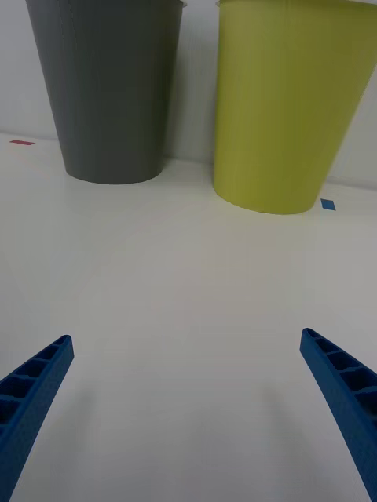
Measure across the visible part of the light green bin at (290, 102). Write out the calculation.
True span ≈ 16.7 cm
Edges: (216, 104), (356, 108)
Apparent span = √((356 − 216)² + (108 − 104)²) = 140 px
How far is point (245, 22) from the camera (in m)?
0.313
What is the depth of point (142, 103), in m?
0.403
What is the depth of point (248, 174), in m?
0.394
